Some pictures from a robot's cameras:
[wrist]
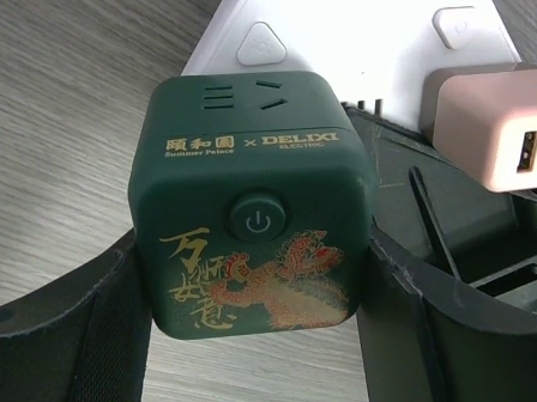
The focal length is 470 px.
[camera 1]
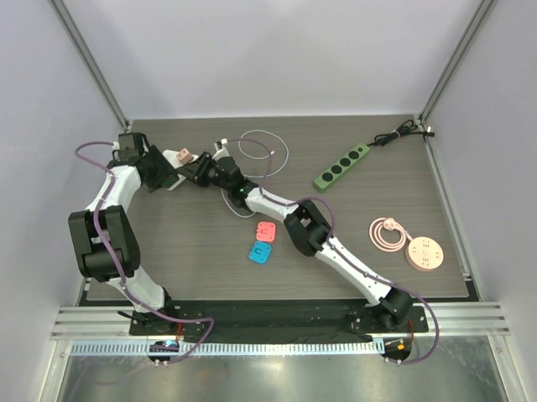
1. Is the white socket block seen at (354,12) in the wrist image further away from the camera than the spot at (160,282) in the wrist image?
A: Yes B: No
A
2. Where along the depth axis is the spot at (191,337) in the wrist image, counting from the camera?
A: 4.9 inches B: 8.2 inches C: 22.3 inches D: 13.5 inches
A
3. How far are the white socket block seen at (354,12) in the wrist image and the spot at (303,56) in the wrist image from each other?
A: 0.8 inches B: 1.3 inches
A
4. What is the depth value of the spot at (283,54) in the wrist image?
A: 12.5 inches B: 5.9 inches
B
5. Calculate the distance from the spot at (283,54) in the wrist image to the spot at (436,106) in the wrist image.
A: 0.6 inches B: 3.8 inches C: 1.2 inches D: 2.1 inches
D
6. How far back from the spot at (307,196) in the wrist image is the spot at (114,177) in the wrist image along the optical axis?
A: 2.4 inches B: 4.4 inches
B
